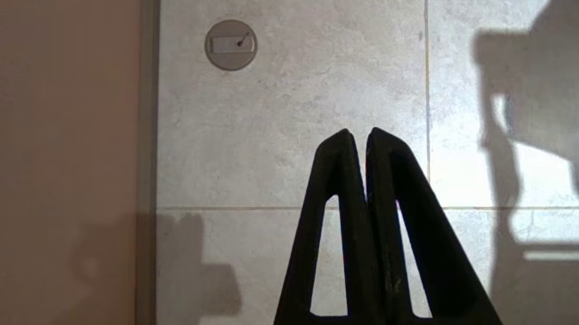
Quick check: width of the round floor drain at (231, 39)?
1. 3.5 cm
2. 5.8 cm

2

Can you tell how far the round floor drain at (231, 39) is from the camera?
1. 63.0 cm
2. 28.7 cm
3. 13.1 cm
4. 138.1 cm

1

